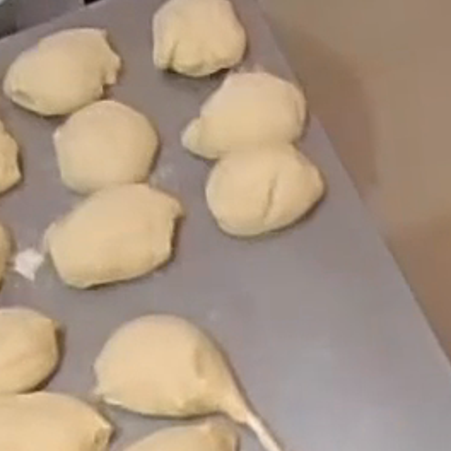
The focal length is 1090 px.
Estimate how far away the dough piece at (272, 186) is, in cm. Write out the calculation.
Endpoints: (204, 191), (325, 191)
True size ≈ 7.2 cm
Size in the image = 325 − 204 = 121 px
Depth = focal length × true size / size in the image = 1090 × 7.2 / 121 = 64.9 cm
